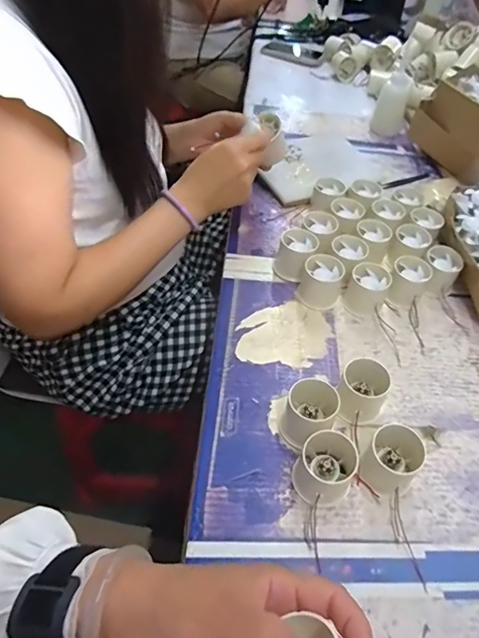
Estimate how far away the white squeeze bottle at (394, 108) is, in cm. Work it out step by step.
Edges: (402, 71), (382, 137)
Actual size ≈ 13.7 cm
Apparent size = √((402 - 382)² + (137 - 71)²) = 69 px
Focal length ≈ 440 px
Distance from the camera = focal length × actual size / apparent size = 440 × 13.7 / 69 = 87.4 cm
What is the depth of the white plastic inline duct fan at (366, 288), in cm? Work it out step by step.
Edges: (377, 264), (358, 315)
Actual size ≈ 7.3 cm
Apparent size = √((377 - 358)² + (315 - 264)²) = 54 px
Distance from the camera = focal length × actual size / apparent size = 440 × 7.3 / 54 = 59.5 cm
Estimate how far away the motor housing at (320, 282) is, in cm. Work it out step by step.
Edges: (330, 255), (313, 309)
Actual size ≈ 7.5 cm
Apparent size = √((330 - 313)² + (309 - 255)²) = 57 px
Distance from the camera = focal length × actual size / apparent size = 440 × 7.5 / 57 = 57.9 cm
